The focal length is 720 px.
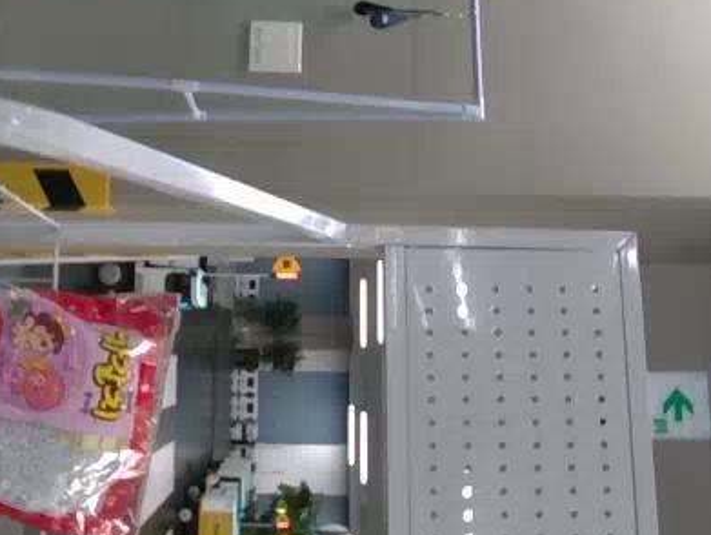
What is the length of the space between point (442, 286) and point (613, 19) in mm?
1388

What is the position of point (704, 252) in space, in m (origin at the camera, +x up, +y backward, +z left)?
(0.047, -2.238, -1.025)

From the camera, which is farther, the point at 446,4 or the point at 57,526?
the point at 446,4

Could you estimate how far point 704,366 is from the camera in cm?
256.7

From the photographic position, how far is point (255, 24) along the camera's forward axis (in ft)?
5.25

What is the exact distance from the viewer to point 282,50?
1.60 meters

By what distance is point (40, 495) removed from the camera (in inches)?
16.84

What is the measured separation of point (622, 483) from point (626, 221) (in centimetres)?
143.9

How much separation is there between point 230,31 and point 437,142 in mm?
533

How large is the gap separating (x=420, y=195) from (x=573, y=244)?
1.05 meters

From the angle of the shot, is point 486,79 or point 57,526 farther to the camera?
point 486,79

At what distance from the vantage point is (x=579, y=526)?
0.53m

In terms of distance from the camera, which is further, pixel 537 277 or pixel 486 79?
pixel 486 79

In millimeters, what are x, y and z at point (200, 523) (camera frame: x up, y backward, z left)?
(-2835, -7784, 1714)

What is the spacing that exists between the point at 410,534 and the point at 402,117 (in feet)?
3.40

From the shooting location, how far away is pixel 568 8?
1.68 metres

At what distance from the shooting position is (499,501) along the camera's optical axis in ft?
1.71

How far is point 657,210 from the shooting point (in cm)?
173.6

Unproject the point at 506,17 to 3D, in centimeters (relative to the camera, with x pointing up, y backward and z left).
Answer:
(57.1, -166.8, -34.0)

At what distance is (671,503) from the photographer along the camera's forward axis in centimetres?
252.7

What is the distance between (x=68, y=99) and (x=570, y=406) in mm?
1352
